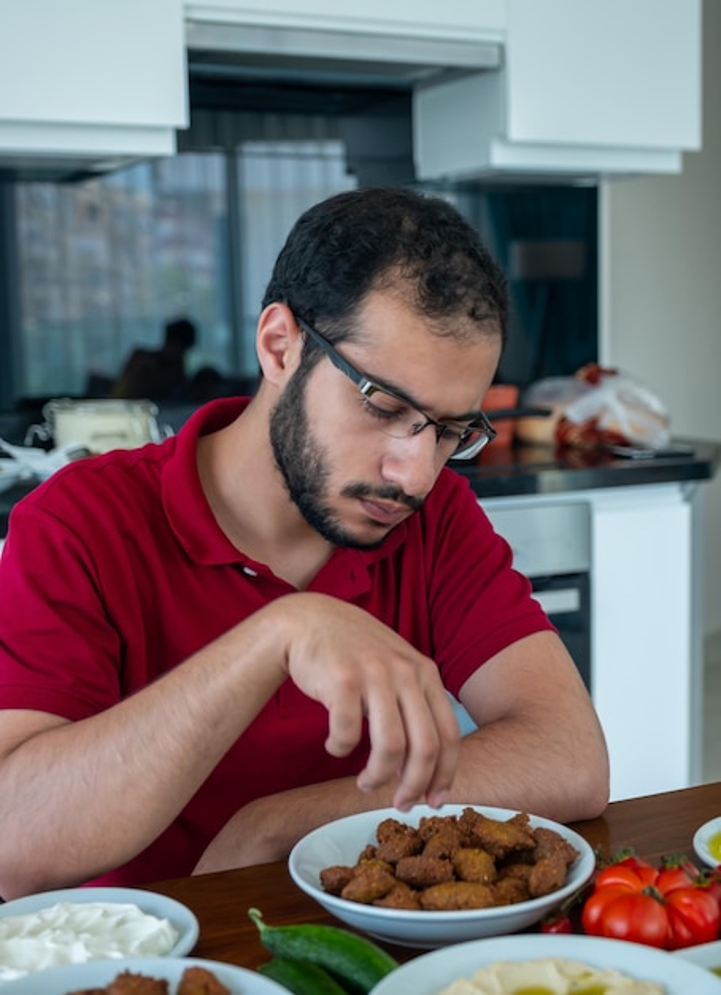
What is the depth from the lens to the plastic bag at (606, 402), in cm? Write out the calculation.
Opposite edges: (555, 429), (670, 429)
True size across the line of sight ≈ 28.0 cm
Apparent size = 670 − 555 = 115 px
Focal length ≈ 1380 px
Depth = focal length × true size ÷ apparent size = 1380 × 28.0 ÷ 115 = 336.0 cm
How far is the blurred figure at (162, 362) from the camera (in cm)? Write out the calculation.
Opposite edges: (113, 396), (194, 324)
True size across the line of sight ≈ 25.2 cm
Apparent size = √((194 − 113)² + (396 − 324)²) = 108 px
Depth = focal length × true size ÷ apparent size = 1380 × 25.2 ÷ 108 = 322.0 cm
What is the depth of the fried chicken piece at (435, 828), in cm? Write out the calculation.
Opposite edges: (418, 831), (456, 822)
True size across the line of sight ≈ 3.2 cm
Apparent size = √((456 − 418)² + (831 − 822)²) = 39 px
Depth = focal length × true size ÷ apparent size = 1380 × 3.2 ÷ 39 = 113.2 cm
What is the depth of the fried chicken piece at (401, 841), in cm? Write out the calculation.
Opposite edges: (392, 819), (392, 864)
True size across the line of sight ≈ 3.6 cm
Apparent size = 864 − 819 = 45 px
Depth = focal length × true size ÷ apparent size = 1380 × 3.6 ÷ 45 = 110.4 cm
